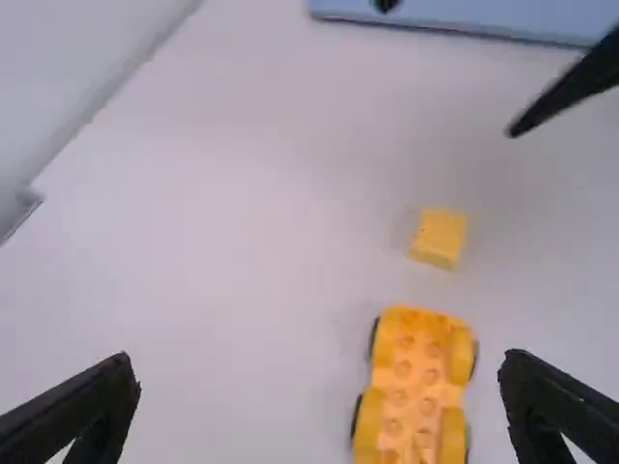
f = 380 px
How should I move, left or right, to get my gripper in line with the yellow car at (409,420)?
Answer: Right.
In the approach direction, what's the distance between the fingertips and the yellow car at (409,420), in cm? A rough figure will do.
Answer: 6 centimetres forward.
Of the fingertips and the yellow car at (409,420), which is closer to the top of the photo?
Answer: The fingertips.
